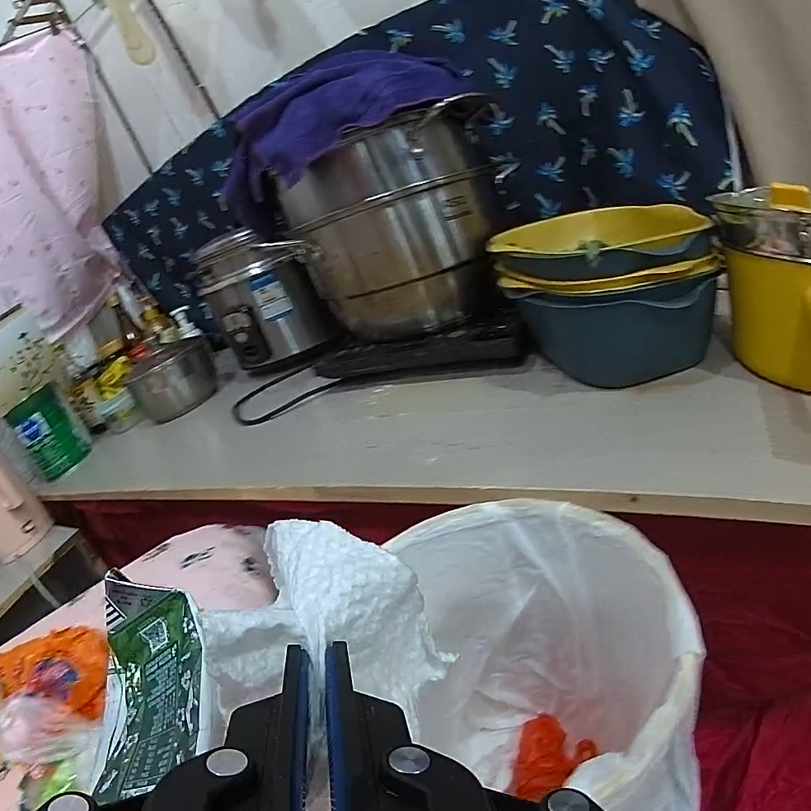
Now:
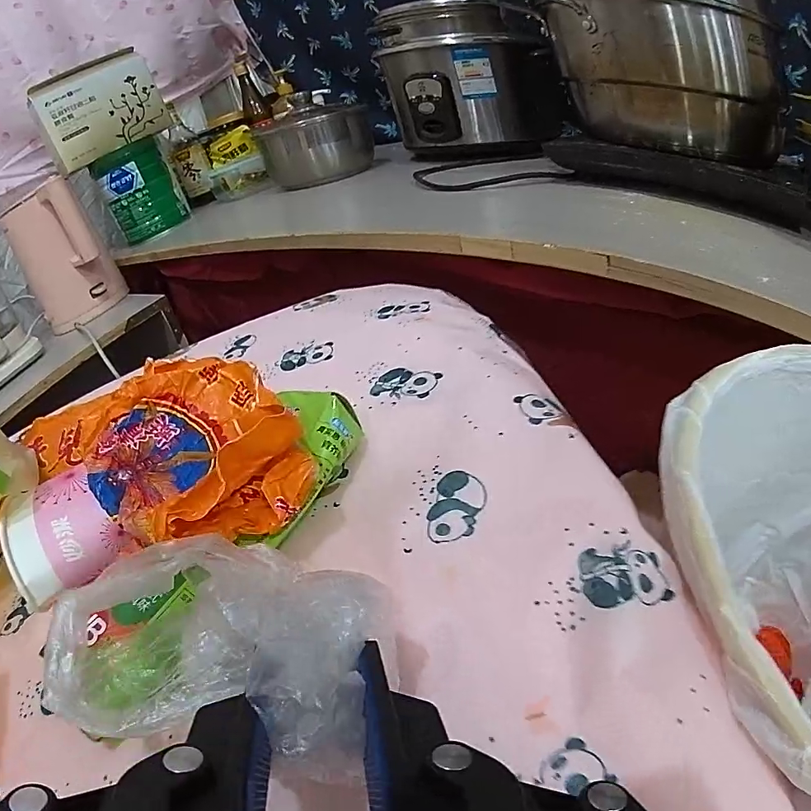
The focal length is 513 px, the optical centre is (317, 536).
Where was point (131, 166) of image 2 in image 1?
[37, 416]
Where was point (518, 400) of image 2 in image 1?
hidden
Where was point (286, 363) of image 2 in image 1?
hidden
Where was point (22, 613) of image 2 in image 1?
[6, 769]
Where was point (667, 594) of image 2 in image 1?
hidden
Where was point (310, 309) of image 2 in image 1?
[152, 559]
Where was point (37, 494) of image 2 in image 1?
[3, 704]
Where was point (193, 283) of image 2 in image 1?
[99, 513]
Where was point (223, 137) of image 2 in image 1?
[108, 368]
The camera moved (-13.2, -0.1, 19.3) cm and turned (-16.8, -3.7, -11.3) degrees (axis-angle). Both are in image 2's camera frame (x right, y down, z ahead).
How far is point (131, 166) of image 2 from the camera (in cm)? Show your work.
In image 1: (37, 416)
Lens distortion: too large to triangulate
Depth by eye ≈ 63.7 cm
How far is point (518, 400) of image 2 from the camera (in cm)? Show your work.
In image 1: hidden, so can't triangulate
Depth by eye ≈ 21.2 cm
